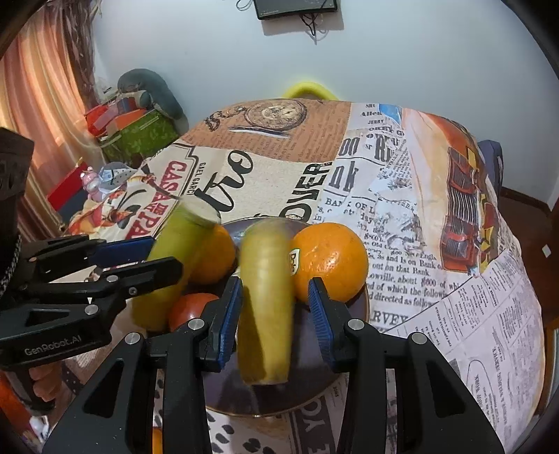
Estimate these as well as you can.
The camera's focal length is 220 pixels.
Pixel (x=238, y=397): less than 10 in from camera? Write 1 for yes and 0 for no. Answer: 1
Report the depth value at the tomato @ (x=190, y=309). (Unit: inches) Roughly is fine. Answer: 5
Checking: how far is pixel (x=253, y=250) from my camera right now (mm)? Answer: 150
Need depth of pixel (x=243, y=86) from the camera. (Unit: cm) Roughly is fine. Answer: 106
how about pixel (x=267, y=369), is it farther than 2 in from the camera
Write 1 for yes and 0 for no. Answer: 1
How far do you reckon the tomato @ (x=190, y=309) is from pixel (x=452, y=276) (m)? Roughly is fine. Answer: 0.23
